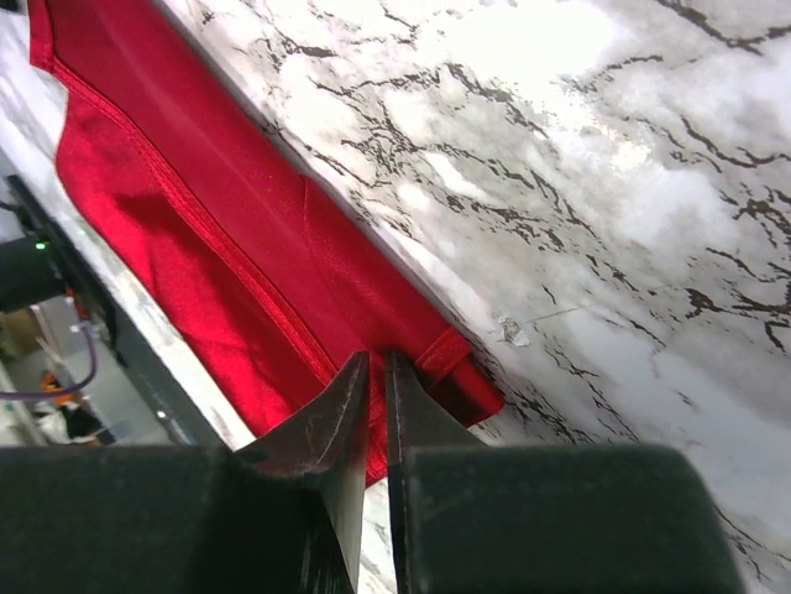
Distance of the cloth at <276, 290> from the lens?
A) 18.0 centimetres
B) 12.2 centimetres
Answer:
A) 18.0 centimetres
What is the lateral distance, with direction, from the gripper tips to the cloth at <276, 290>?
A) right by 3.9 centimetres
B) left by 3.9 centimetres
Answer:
B) left by 3.9 centimetres
